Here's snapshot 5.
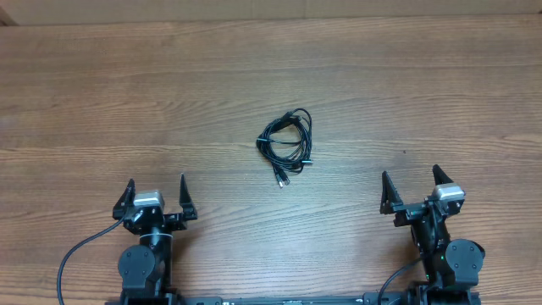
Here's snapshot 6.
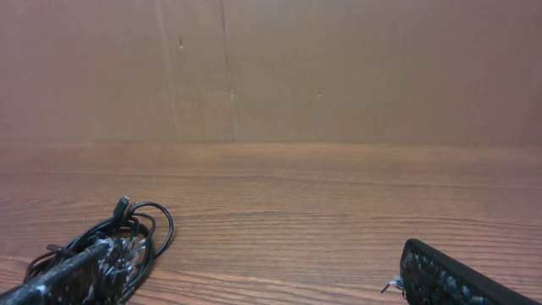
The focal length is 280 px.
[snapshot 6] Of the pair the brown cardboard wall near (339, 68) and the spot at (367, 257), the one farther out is the brown cardboard wall near (339, 68).
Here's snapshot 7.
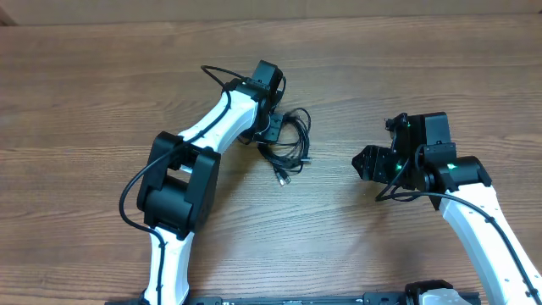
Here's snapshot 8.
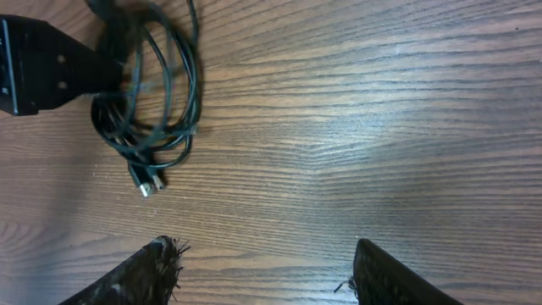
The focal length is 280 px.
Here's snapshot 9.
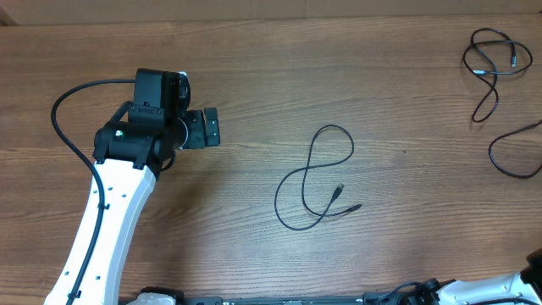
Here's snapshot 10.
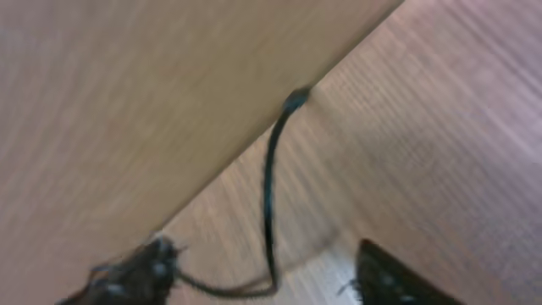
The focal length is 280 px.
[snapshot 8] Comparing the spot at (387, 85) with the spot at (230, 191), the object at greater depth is the spot at (230, 191).
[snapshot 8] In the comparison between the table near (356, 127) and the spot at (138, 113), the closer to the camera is the table near (356, 127).
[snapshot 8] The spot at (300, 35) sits 21 centimeters from the camera.
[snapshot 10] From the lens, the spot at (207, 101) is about 15 centimeters away.
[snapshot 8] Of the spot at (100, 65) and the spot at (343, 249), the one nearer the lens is the spot at (343, 249).
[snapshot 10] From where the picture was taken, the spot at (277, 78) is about 16 centimeters away.
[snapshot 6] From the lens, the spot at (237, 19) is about 55 centimeters away.
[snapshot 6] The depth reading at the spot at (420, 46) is 52 centimeters.
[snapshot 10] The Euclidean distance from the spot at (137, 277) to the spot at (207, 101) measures 10 centimeters.
